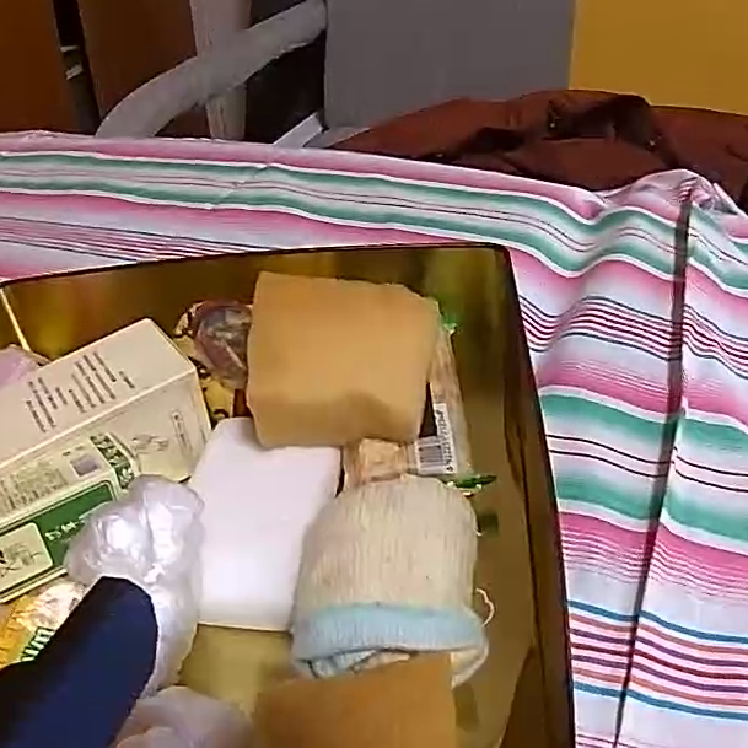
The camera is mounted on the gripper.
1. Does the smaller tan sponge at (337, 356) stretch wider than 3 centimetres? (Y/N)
Y
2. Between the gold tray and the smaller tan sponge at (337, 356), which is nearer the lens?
gold tray
